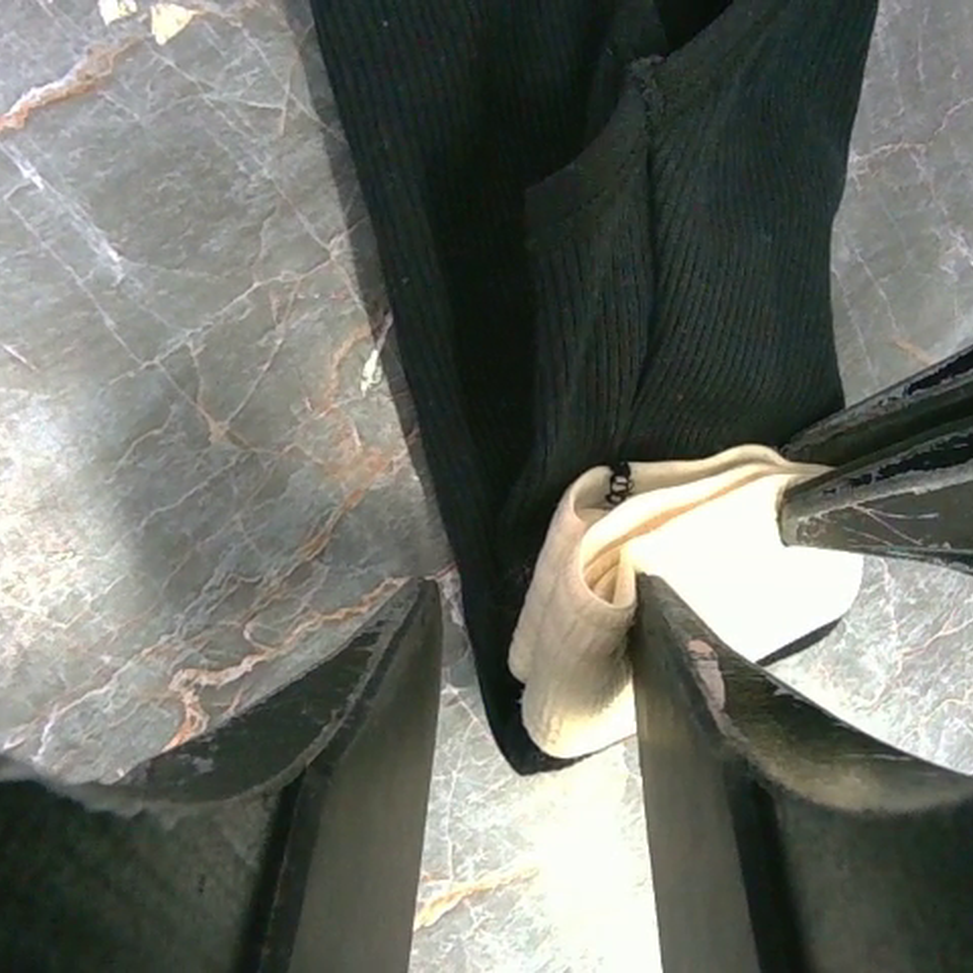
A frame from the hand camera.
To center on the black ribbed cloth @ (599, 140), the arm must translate right.
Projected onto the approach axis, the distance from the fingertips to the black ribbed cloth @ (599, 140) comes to 1.9in.
